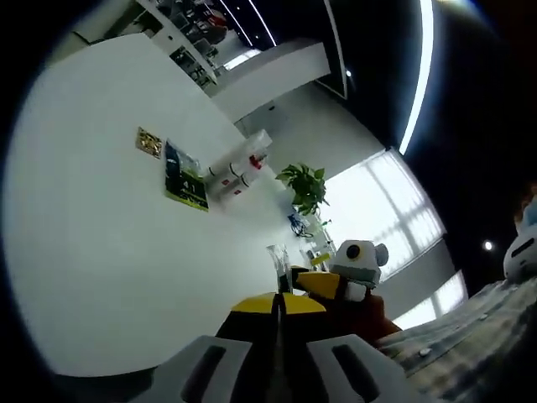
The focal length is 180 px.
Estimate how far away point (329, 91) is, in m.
2.995
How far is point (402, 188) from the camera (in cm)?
226.9
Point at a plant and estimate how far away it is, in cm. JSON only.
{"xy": [306, 180], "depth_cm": 117.5}
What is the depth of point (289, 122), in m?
3.067
